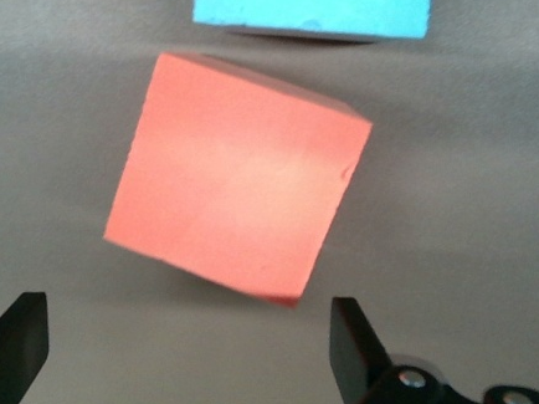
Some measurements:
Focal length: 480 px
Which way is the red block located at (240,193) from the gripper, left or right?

right

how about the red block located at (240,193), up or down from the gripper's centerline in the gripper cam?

up

